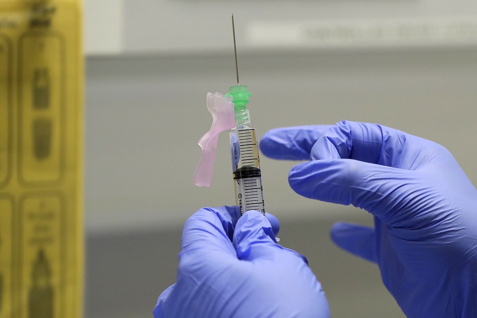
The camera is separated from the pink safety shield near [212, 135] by 16.0 centimetres.
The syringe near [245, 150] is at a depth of 16.2 centimetres.
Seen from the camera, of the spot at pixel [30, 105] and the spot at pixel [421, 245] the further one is the spot at pixel [421, 245].
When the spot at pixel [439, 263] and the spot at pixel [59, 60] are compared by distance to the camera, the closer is the spot at pixel [59, 60].
